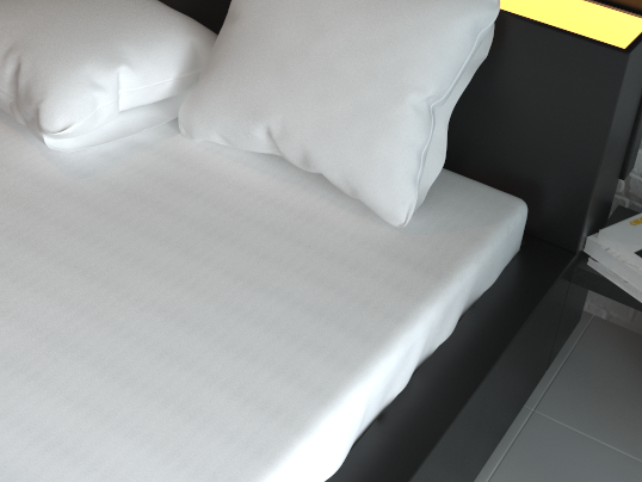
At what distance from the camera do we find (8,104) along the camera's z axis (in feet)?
6.52

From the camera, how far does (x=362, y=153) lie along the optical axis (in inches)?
72.1

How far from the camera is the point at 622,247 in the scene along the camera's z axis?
2028mm

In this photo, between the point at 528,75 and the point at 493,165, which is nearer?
the point at 528,75

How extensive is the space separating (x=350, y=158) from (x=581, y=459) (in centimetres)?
77

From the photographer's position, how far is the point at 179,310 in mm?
1641

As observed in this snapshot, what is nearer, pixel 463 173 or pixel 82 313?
pixel 82 313

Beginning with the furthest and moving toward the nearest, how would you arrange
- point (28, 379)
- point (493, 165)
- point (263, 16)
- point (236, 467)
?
point (493, 165) → point (263, 16) → point (28, 379) → point (236, 467)

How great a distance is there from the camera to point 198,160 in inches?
78.9

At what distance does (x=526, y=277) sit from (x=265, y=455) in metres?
0.75

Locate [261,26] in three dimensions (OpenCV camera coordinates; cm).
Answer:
(-11, -40, 193)

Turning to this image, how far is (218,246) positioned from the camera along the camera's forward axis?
1.79 metres

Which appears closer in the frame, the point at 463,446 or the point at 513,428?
the point at 463,446

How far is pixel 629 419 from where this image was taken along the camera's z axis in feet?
7.17

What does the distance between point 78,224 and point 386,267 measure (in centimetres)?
52

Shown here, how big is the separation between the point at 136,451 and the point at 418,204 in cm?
73

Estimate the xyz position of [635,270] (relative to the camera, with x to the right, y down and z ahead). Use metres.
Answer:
(0.60, 0.06, 2.00)

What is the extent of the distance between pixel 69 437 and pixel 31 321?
0.24m

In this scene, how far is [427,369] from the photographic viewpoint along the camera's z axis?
174 cm

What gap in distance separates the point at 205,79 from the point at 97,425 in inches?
30.4

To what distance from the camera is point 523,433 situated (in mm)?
2123

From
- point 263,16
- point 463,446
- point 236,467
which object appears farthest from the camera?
point 263,16

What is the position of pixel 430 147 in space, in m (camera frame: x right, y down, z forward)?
(0.20, -0.17, 1.95)
